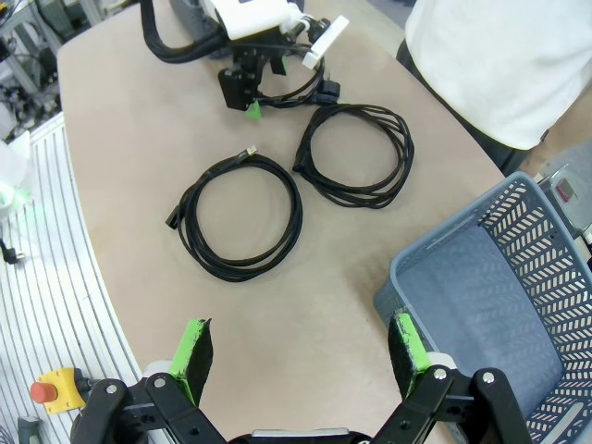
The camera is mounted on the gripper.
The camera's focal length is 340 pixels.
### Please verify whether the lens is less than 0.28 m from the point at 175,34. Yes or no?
No

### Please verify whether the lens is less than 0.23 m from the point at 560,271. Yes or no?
No

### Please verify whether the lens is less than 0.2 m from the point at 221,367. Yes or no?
No

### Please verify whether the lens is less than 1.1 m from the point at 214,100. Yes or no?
Yes

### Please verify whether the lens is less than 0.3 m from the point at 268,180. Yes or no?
No

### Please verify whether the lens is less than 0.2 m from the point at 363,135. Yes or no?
No

